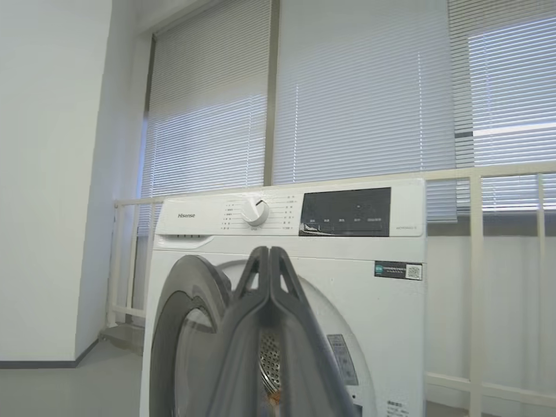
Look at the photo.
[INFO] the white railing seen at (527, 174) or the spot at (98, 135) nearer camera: The white railing seen at (527, 174)
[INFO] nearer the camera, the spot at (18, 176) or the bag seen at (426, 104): No bag in this image
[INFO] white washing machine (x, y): (399, 324)
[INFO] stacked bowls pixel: Not in this picture
